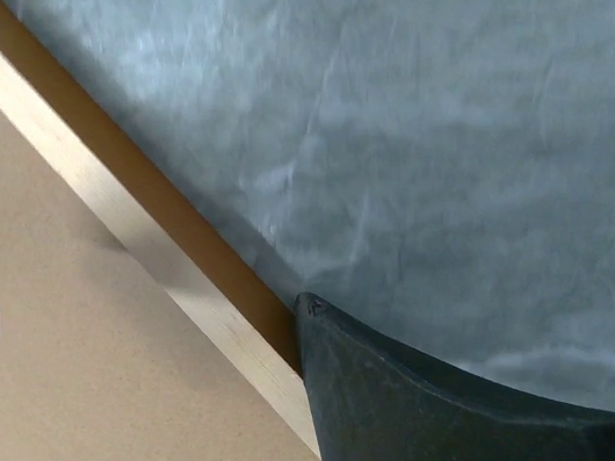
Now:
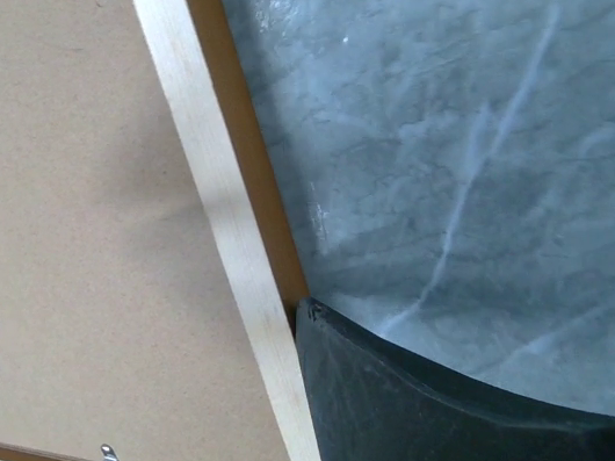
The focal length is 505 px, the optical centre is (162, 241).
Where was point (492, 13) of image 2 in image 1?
out of view
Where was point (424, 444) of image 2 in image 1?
on the gripper
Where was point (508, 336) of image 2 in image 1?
out of view
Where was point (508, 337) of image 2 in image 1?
out of view
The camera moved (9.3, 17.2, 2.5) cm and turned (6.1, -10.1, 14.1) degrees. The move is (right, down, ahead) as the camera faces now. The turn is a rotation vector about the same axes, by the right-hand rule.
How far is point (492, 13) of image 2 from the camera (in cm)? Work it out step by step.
In image 1: out of view, so can't triangulate
Depth ~ 11.0 cm
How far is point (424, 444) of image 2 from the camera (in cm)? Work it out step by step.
In image 1: it moves with the camera, so can't triangulate
Depth ~ 7.3 cm
